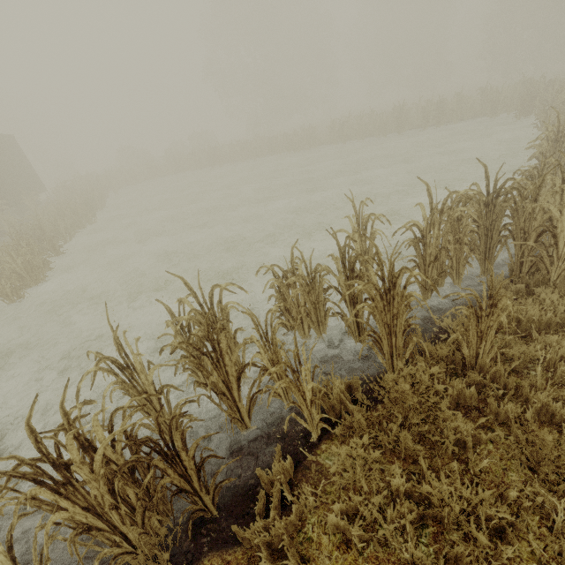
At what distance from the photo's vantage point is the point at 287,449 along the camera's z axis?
3232 millimetres

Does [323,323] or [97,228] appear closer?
[323,323]

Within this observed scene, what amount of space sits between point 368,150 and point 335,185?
701 centimetres

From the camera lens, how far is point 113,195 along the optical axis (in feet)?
83.8

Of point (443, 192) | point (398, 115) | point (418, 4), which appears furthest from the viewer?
point (418, 4)

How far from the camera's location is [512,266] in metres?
4.67

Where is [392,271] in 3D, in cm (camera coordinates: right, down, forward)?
(142, -14, 366)

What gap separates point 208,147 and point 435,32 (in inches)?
1371

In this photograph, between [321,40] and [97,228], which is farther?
[321,40]

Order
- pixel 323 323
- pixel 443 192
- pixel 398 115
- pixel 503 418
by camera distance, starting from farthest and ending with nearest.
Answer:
pixel 398 115, pixel 443 192, pixel 323 323, pixel 503 418

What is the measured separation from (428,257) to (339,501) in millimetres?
3498

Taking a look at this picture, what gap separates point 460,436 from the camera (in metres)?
2.68

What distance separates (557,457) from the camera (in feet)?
8.18

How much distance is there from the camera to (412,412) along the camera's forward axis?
2.83 meters

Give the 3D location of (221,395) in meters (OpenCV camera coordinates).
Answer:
(-0.66, 1.22, 3.05)

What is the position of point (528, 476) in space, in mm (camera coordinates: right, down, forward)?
(2223, 1752, 2555)

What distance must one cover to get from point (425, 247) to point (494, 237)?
1386 millimetres

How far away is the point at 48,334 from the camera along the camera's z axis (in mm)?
7320

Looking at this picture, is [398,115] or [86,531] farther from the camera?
[398,115]
